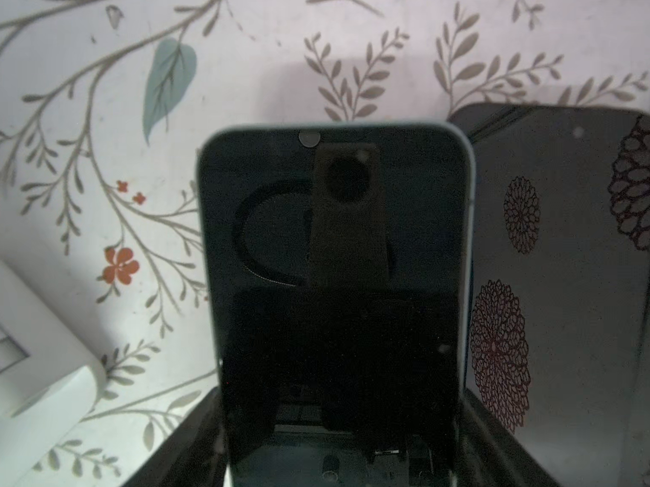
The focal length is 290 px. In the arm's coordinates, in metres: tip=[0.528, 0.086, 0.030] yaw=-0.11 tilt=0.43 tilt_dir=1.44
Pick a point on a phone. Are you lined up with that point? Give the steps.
Phone: at (377, 401)
Going straight down, the gripper lands at: (339, 403)
Gap right in the picture ≈ 0.011 m
Gap up in the picture ≈ 0.005 m
Picture right, in the arm's axes = (cos(yaw), sin(yaw)) = (cos(-0.11), sin(-0.11)) = (0.994, -0.110)
Picture up, in the arm's axes = (-sin(yaw), cos(yaw)) = (0.110, 0.994)
Move = gap right × picture right + gap up × picture up = 0.011 × (0.994, -0.110) + 0.005 × (0.110, 0.994) = (0.011, 0.004) m
Goal = tip + move = (0.528, 0.086) + (0.011, 0.004) = (0.539, 0.090) m
Distance to move = √(0.011² + 0.004²) = 0.012 m
Lined up (within 0.02 m)? 0.012 < 0.02, so yes
